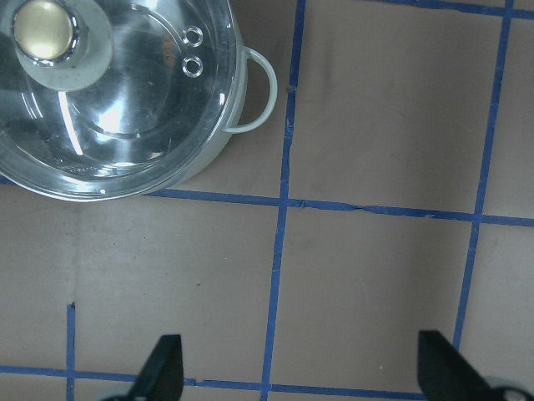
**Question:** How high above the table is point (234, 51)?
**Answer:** approximately 130 millimetres

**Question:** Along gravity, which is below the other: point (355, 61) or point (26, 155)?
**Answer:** point (355, 61)

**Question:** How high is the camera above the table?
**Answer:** approximately 456 millimetres

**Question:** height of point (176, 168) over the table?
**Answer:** approximately 132 millimetres

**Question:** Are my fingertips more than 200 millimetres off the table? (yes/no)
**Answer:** yes

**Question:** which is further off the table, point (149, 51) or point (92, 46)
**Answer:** point (92, 46)

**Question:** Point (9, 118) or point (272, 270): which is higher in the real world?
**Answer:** point (9, 118)

